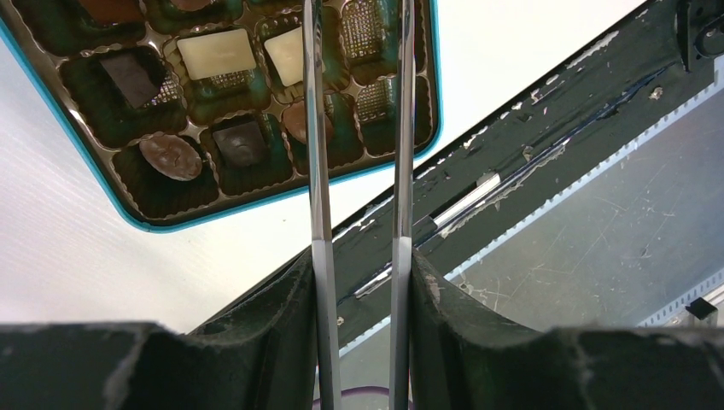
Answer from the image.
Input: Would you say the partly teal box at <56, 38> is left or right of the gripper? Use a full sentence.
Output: Relative to the gripper, the partly teal box at <56, 38> is on the left.
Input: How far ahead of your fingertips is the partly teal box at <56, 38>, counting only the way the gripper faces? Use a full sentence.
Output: Only counting the approach direction, the partly teal box at <56, 38> is forward of the fingertip plane by 7.6 centimeters.
